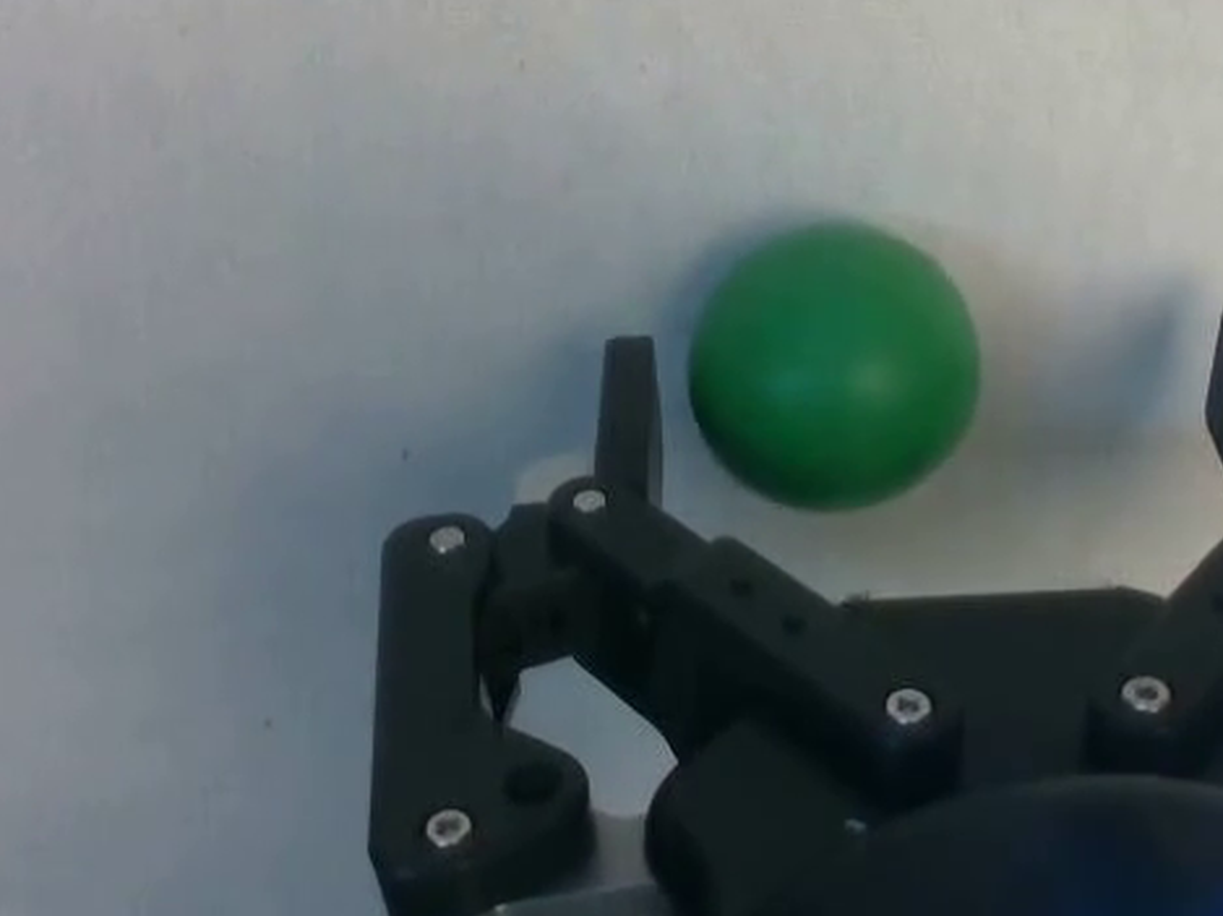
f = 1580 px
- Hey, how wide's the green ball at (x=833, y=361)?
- 4.3 cm
